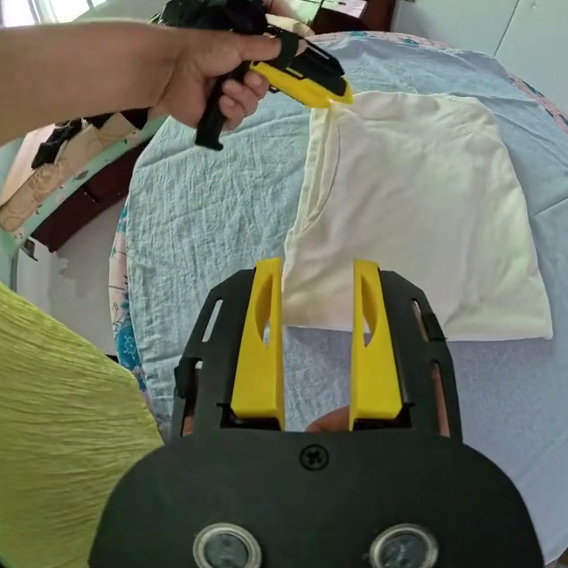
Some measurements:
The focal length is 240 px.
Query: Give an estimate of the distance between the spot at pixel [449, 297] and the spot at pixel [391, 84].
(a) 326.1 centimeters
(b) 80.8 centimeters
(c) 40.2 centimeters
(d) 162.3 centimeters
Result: (c)
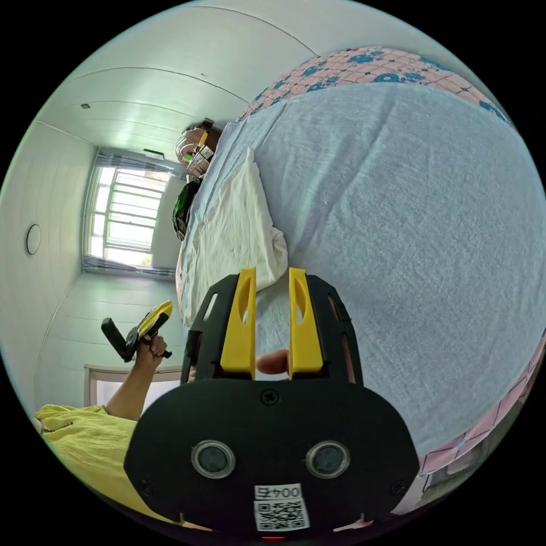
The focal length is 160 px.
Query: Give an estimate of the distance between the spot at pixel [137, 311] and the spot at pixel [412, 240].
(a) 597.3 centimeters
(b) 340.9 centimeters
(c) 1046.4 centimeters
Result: (b)
